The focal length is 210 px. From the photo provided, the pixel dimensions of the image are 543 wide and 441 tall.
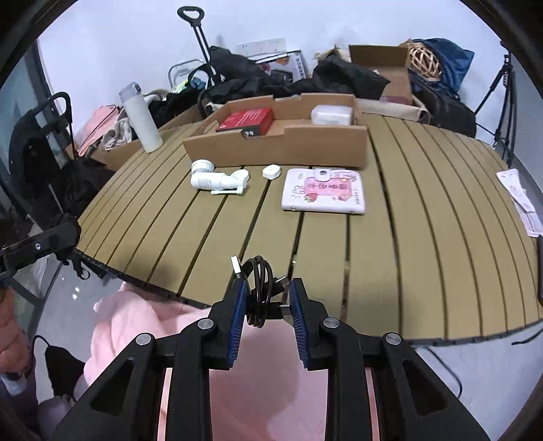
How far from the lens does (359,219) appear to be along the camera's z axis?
24.1 cm

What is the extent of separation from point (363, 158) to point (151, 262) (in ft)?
1.136

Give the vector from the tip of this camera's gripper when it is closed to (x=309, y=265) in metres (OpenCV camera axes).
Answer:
(0.042, 0.001, 0.086)

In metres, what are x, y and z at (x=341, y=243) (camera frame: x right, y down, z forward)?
(0.083, 0.015, 0.224)

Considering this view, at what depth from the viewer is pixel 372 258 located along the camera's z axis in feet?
0.671

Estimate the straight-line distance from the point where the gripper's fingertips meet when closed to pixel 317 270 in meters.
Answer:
0.095

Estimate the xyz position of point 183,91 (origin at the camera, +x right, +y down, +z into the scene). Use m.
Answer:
(-0.360, -0.592, 0.689)

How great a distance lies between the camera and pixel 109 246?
298 mm

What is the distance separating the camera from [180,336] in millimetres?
69

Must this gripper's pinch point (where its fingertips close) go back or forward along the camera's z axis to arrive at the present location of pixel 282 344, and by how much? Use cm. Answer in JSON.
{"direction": "forward", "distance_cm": 3.7}

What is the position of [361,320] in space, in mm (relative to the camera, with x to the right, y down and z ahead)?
(86, 83, 167)

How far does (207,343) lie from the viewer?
7.1 cm

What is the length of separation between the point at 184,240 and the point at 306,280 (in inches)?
6.76

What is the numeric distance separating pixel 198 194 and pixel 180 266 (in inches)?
5.38

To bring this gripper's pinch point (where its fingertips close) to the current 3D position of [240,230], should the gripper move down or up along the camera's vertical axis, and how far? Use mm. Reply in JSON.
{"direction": "up", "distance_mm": 37}

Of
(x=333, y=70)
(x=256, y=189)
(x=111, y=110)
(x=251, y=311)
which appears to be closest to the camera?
(x=251, y=311)

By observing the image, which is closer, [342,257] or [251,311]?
[251,311]

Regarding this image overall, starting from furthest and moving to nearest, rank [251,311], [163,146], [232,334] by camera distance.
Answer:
[163,146]
[251,311]
[232,334]

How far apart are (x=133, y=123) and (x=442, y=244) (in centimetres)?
72.7

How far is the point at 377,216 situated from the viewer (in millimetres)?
239

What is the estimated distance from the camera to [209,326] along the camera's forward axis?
3.00 inches

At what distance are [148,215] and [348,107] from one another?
45.4 cm

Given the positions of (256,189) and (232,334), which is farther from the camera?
(256,189)

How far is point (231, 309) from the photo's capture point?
3.52 inches

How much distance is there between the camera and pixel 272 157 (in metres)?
0.326

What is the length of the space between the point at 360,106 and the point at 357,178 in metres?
0.374

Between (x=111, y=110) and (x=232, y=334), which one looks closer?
(x=232, y=334)
